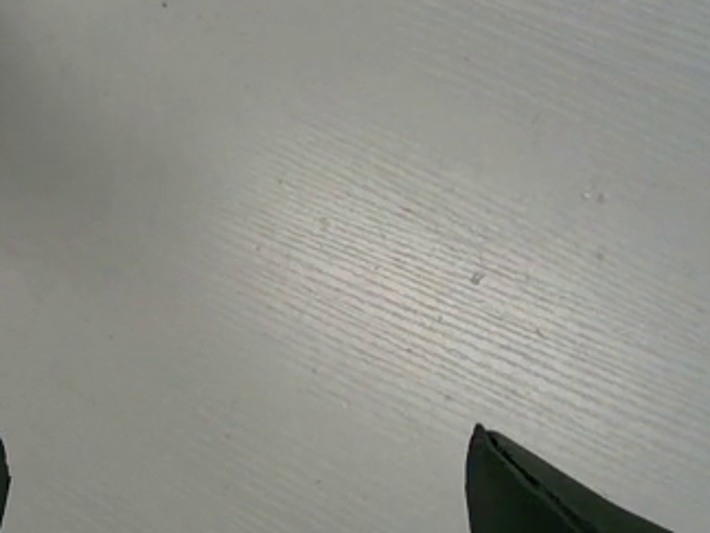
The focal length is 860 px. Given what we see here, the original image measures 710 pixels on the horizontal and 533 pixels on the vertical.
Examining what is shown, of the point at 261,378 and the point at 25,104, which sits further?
the point at 25,104

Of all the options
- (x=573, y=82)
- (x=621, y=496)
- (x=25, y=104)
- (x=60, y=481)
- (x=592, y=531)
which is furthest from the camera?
(x=25, y=104)

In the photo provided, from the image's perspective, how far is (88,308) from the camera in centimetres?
35.6

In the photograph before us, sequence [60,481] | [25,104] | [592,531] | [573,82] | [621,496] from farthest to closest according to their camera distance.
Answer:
[25,104]
[573,82]
[60,481]
[621,496]
[592,531]

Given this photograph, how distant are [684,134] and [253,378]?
0.193 meters

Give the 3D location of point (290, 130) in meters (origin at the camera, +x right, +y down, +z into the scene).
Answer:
(-0.028, -0.056, 0.367)

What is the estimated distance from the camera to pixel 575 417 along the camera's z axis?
12.85 inches

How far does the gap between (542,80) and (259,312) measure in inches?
5.79

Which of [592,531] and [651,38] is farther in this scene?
[651,38]

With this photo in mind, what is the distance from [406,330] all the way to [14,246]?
0.572 feet

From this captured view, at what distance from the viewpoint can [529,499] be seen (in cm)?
11.4

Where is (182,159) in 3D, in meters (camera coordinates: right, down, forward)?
(-0.074, -0.046, 0.369)

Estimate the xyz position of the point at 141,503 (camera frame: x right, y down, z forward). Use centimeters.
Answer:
(-8.6, 9.5, 33.3)

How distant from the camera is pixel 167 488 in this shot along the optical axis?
334mm

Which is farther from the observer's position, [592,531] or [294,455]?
[294,455]

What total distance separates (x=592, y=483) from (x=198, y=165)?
0.667ft

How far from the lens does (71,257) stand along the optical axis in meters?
0.363

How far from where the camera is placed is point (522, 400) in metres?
0.330

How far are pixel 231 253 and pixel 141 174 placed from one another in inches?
2.16

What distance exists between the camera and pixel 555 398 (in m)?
0.329

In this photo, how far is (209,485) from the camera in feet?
1.091

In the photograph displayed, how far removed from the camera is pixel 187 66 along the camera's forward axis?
38.0 cm

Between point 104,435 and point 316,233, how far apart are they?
12.1 cm
